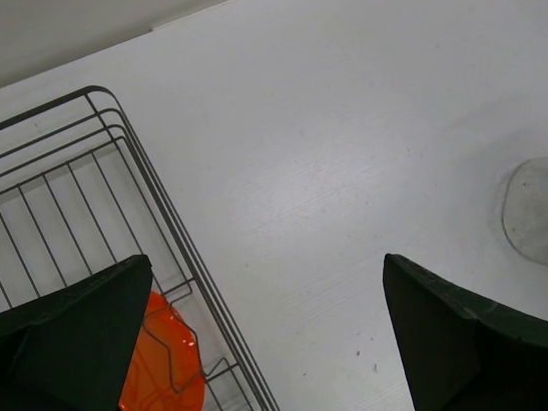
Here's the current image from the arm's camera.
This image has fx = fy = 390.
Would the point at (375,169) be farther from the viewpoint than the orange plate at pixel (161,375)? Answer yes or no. Yes
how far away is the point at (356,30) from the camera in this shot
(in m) 0.552 m
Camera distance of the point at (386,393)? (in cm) 46.4 cm
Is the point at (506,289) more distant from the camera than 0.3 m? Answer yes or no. Yes
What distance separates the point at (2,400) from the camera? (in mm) 72 mm
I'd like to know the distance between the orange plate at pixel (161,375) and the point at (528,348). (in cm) 37.0 cm
